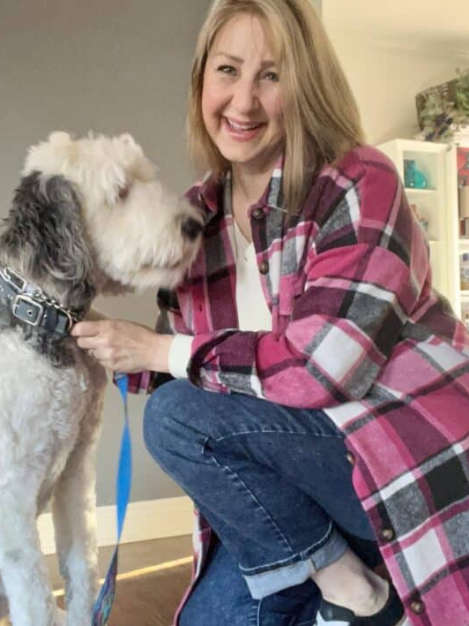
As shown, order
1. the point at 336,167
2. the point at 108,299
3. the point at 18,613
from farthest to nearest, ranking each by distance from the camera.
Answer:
the point at 108,299 > the point at 336,167 > the point at 18,613

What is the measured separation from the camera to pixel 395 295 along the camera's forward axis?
1.38 m

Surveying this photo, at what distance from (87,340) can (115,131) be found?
1.76 meters

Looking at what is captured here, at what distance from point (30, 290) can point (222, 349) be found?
0.38m

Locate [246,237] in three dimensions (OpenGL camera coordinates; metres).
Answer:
(0.03, 0.18, -1.70)

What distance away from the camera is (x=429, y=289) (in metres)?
1.57

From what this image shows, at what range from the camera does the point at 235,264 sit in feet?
5.52

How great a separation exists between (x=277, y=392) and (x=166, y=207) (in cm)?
43

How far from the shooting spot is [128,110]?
116 inches

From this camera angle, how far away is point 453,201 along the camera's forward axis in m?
6.45

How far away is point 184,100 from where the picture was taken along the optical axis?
3.06m

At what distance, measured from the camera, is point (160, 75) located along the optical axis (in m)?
3.01

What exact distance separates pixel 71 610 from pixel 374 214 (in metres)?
1.01

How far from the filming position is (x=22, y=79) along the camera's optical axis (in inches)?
109

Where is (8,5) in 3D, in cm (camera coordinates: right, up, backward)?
(-86, 117, -276)

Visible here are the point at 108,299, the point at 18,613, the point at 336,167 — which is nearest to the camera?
the point at 18,613

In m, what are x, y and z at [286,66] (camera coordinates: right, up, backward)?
(0.11, 0.52, -1.56)

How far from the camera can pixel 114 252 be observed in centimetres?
141

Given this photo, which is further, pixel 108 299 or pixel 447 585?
pixel 108 299

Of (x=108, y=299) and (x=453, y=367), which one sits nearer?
(x=453, y=367)

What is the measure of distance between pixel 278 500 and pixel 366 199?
2.02 feet

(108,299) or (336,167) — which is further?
(108,299)

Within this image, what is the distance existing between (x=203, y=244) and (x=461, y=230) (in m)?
5.56
